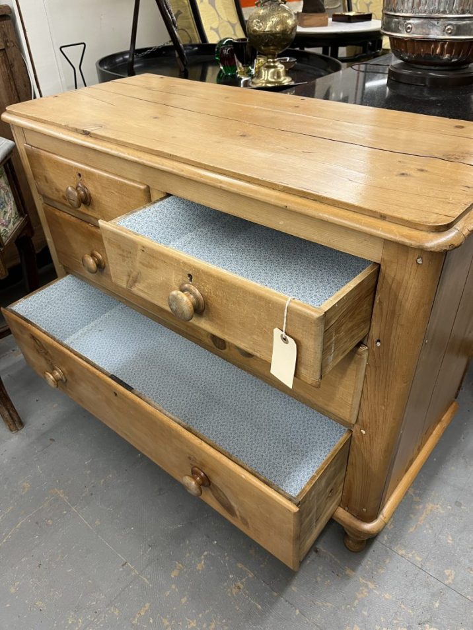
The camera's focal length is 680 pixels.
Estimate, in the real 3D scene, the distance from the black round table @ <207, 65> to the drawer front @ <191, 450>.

Roughly 5.7 feet.

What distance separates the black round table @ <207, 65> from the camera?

Roughly 8.5 feet.

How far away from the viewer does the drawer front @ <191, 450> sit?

Roughly 4.5 feet.

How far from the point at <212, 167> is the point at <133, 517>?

Roughly 2.9 feet.

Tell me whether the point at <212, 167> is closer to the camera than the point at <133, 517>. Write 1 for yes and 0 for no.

1

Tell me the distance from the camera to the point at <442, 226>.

Roughly 3.5 feet.

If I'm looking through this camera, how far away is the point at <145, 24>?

Roughly 9.5 feet.

